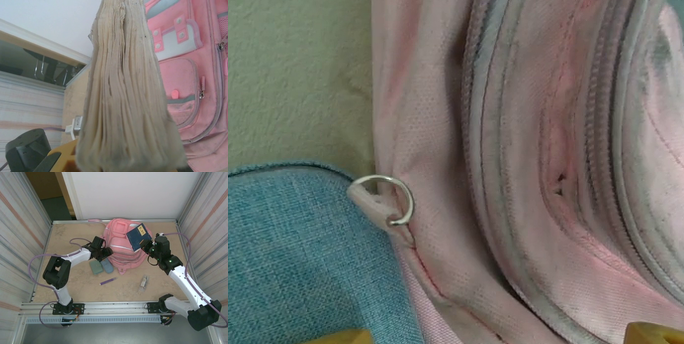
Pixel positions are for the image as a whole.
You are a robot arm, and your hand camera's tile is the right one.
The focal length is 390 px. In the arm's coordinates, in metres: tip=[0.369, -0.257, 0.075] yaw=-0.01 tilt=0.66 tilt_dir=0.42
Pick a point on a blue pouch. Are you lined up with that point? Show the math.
Blue pouch: at (269, 264)
Going straight down, the gripper lands at: (476, 327)
Error right in the image ≈ -0.044 m
Error up in the image ≈ 0.019 m
Image right, in the arm's axes = (cos(yaw), sin(yaw)) = (cos(-0.01), sin(-0.01)) = (1.000, -0.010)
Image up, in the arm's axes = (-sin(yaw), cos(yaw)) = (0.010, 1.000)
Move = error right · image right + error up · image up = -0.044 · (1.000, -0.010) + 0.019 · (0.010, 1.000) = (-0.044, 0.019) m
New position = tip + move = (0.369, -0.257) + (-0.044, 0.019) = (0.325, -0.238) m
Distance to move = √((-0.044)² + 0.019²) = 0.048 m
Lined up (within 0.02 m)? 0.048 ≥ 0.02, so no
